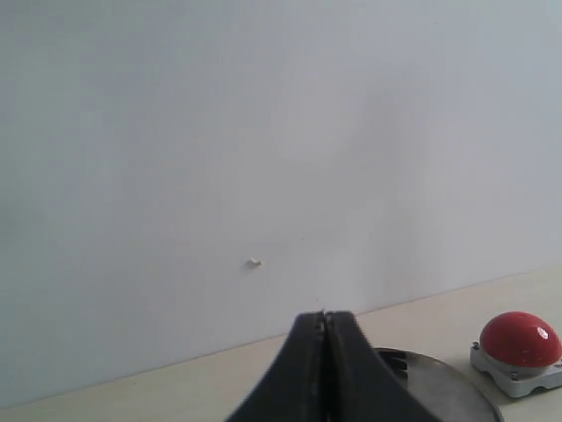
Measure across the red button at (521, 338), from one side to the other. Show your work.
Physical size: about 6.4 cm
Opposite edges: (521, 312), (521, 366)
Size in pixels = 366 - 312 = 54 px
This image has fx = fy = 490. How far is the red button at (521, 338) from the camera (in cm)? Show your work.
Distance = focal length * physical size / size in pixels = 490 * 6.4 / 54 = 58.1 cm
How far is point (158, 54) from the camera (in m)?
0.561
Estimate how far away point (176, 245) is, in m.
0.636
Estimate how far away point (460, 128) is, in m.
0.721
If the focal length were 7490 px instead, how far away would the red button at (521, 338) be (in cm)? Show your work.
Distance = focal length * physical size / size in pixels = 7490 * 6.4 / 54 = 887.7 cm
